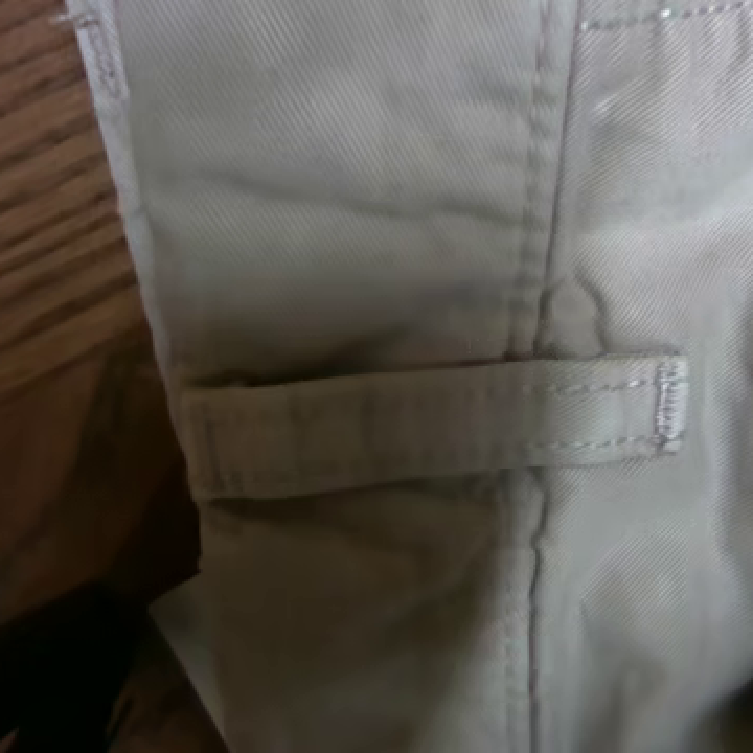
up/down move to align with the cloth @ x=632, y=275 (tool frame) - 4 cm up.
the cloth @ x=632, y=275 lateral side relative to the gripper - Right.
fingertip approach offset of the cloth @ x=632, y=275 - 2 cm.
